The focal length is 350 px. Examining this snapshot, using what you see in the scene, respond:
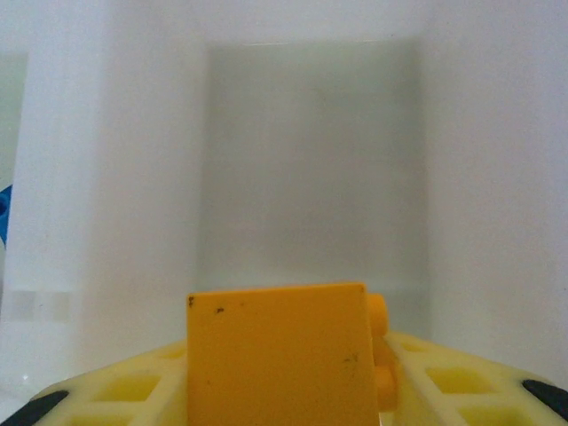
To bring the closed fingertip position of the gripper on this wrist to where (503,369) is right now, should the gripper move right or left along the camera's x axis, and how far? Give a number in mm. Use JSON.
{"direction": "right", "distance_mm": 41}

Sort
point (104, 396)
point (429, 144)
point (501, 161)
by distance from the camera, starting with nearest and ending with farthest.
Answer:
point (104, 396) < point (501, 161) < point (429, 144)

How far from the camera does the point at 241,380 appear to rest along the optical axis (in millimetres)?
66

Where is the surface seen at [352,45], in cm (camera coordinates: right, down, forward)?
(3.1, -7.8, 16.0)

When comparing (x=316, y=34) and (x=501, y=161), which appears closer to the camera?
(x=501, y=161)

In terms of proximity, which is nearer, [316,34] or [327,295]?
[327,295]

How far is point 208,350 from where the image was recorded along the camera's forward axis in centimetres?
6.7

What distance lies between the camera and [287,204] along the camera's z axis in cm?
15.3

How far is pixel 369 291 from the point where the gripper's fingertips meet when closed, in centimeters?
6.3

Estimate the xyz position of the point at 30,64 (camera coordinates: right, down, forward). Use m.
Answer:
(-0.066, -0.038, 0.087)

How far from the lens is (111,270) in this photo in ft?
0.287

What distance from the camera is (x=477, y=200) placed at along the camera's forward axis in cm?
10.4

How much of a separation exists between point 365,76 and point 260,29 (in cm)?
5.2

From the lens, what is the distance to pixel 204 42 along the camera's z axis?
156 mm

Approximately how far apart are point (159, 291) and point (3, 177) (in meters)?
0.120

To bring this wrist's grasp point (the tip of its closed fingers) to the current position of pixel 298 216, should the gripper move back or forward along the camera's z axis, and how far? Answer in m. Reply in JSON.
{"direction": "forward", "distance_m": 0.059}

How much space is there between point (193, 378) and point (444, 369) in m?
0.050

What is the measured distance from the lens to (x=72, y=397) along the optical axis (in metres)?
0.062

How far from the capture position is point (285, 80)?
0.161 metres

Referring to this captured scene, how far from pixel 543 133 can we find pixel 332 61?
0.106m

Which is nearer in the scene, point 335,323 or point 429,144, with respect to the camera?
point 335,323

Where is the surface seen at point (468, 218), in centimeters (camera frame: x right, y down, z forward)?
(5.8, 0.2, 11.0)

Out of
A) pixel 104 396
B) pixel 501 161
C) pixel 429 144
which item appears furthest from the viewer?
pixel 429 144

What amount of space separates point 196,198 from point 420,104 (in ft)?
0.352

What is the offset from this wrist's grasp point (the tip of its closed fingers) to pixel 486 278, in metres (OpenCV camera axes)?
(0.055, -0.018, 0.005)

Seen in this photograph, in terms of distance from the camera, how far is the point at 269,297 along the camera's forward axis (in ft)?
0.225

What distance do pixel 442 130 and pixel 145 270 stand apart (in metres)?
0.117
